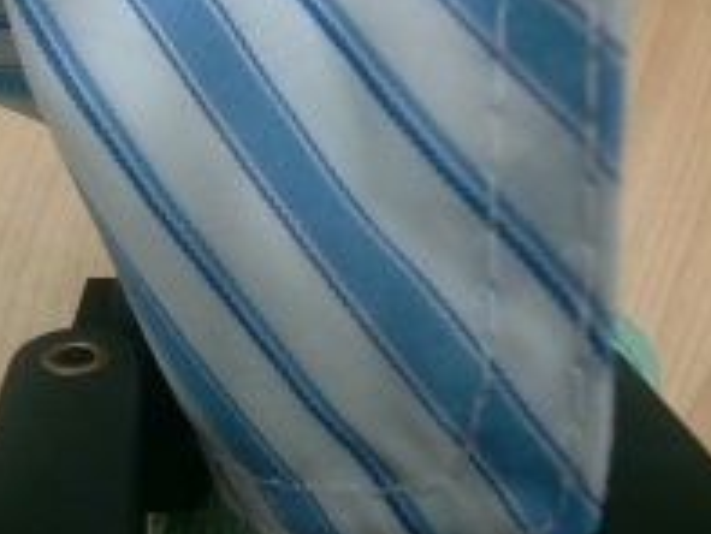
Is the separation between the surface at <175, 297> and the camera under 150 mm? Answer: yes
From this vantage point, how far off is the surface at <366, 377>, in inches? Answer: 2.5 in
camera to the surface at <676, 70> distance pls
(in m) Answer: 0.218 m
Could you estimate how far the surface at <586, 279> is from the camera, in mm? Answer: 59 mm
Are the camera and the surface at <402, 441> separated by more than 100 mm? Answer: no
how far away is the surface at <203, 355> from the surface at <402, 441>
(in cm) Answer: 1.8 cm
